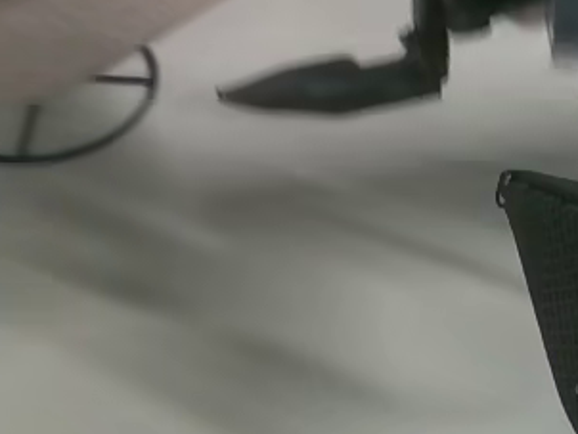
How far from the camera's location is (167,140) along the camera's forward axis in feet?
1.13

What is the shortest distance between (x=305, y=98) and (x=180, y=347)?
10.0 cm

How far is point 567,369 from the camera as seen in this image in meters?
0.10

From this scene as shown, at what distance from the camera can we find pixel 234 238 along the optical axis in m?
0.31

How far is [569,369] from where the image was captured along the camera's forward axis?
0.312 feet

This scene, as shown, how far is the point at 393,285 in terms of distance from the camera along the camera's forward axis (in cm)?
30.4

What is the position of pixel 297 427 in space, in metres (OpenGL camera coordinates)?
(0.002, -0.070, -0.264)

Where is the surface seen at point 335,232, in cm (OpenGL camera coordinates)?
(1.8, -0.6, -31.7)

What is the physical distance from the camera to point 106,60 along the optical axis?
0.23 meters

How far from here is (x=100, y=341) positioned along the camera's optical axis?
27.4 centimetres

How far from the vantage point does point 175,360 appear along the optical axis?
0.27m

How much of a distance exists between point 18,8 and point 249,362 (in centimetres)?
14.6

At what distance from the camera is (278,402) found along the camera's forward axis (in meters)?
0.27

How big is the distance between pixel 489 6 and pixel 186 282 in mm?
149

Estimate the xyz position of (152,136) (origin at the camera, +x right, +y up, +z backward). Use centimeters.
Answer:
(-6.4, 3.7, -34.6)
